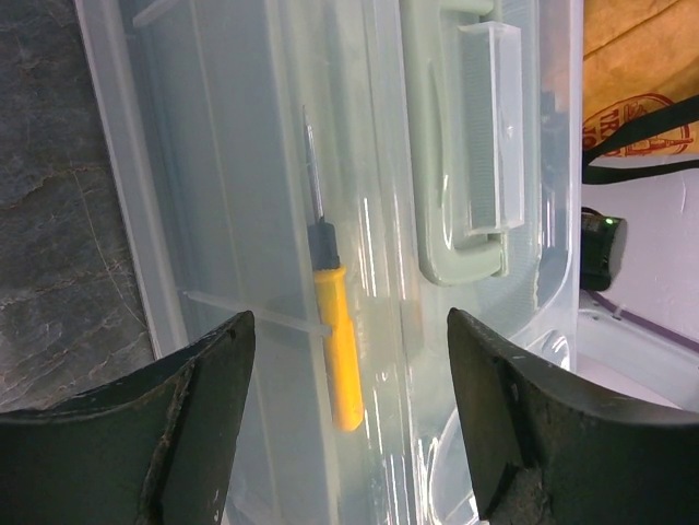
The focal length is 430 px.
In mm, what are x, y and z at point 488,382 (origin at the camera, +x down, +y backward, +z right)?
(28, -101, 32)

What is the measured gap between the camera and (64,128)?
0.248m

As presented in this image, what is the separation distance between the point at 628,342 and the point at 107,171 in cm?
47.9

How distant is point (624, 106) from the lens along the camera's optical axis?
58.1 cm

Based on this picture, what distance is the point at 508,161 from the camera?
18.0 centimetres

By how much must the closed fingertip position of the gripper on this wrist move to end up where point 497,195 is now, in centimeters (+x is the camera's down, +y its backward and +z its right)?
(-4.8, -2.9, 6.1)

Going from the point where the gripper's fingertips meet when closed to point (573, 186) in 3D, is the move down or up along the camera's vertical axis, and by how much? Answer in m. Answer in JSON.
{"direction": "up", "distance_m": 0.062}

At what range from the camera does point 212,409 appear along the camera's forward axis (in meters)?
0.104

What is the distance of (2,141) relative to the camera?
22.9cm

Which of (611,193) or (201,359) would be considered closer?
(201,359)

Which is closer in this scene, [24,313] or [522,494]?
[522,494]

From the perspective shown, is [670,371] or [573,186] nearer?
[573,186]

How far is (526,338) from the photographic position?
218 millimetres

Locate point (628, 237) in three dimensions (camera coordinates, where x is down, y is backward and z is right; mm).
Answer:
(-45, -739, 475)

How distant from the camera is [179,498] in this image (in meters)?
0.085

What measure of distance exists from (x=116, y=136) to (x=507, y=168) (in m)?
0.226

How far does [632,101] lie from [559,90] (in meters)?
0.472

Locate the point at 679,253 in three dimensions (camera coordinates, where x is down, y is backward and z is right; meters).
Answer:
(-0.017, -0.695, 0.532)

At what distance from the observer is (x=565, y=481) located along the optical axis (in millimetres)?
66

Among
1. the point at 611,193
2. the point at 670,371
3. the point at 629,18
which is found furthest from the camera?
the point at 611,193

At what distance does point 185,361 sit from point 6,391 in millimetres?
222

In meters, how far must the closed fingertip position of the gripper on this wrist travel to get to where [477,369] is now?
0.052

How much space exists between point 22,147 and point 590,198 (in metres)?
0.805

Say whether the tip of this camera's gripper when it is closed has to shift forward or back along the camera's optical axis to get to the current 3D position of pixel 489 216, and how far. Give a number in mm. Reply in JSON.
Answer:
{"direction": "forward", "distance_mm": 32}

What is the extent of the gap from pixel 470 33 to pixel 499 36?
12 mm

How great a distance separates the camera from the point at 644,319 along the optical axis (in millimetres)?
435

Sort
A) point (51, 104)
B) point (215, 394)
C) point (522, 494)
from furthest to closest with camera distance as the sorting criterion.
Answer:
1. point (51, 104)
2. point (215, 394)
3. point (522, 494)
